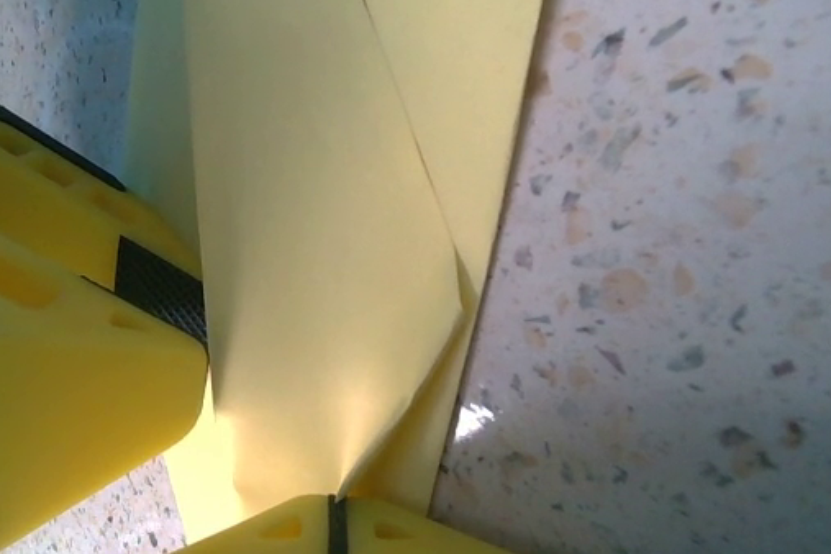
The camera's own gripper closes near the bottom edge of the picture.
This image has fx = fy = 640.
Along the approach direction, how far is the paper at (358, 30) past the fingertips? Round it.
The paper at (358, 30): 1 in.

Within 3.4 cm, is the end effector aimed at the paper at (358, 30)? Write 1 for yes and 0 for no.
0

